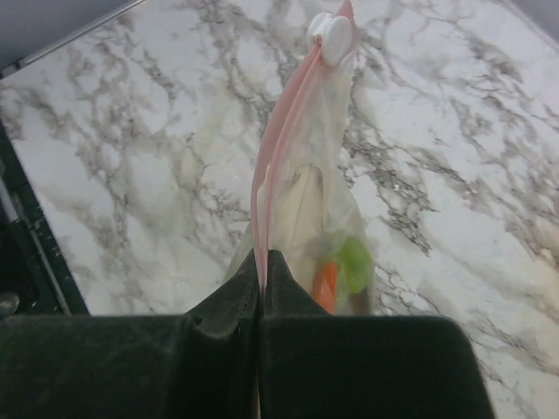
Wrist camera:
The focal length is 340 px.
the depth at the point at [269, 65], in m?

0.487

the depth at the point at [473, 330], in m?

0.380

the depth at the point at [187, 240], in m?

0.425

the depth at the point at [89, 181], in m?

0.454

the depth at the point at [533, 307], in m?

0.383

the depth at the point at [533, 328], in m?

0.377

